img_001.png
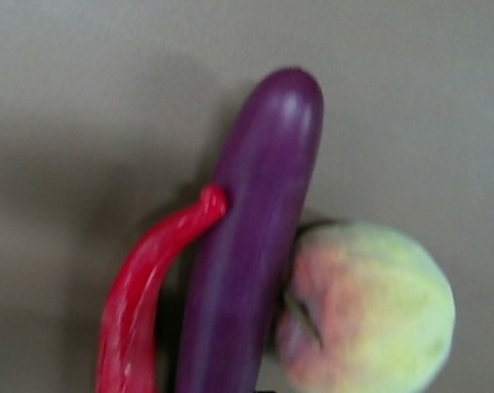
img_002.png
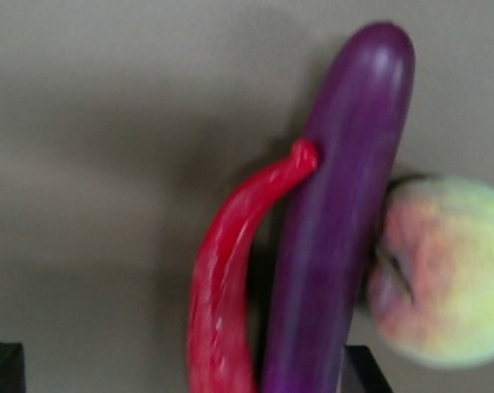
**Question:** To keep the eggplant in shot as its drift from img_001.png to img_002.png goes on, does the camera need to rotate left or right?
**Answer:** Right.

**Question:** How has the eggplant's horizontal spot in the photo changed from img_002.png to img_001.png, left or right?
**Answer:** Left.

